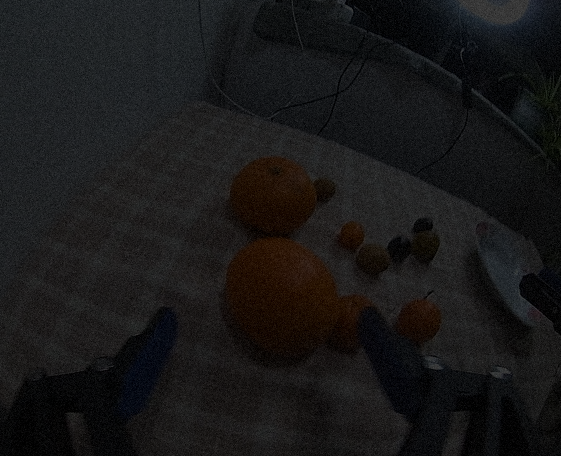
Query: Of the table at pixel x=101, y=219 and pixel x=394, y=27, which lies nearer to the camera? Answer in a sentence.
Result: Of the table at pixel x=101, y=219 and pixel x=394, y=27, the shallower in depth is the table at pixel x=101, y=219.
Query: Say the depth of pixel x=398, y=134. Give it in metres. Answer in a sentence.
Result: The range from the camera to pixel x=398, y=134 is 0.510 metres.
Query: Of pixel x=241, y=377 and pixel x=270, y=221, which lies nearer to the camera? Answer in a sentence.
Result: Looking at pixel x=241, y=377 and pixel x=270, y=221, the camera sits closer to pixel x=241, y=377.
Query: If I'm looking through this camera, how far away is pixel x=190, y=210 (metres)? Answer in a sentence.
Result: The depth at pixel x=190, y=210 is 0.225 metres.
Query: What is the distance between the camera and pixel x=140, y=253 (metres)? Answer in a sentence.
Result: The camera's distance to pixel x=140, y=253 comes out to 0.181 metres.
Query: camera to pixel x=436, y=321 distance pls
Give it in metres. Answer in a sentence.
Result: In camera coordinates, pixel x=436, y=321 has a depth of 0.172 metres.
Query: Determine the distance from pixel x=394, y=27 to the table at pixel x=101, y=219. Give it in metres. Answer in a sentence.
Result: The straight-line distance between pixel x=394, y=27 and the table at pixel x=101, y=219 is 0.675 metres.
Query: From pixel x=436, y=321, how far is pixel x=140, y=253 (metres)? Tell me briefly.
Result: Straight-line distance, pixel x=436, y=321 to pixel x=140, y=253: 0.237 metres.
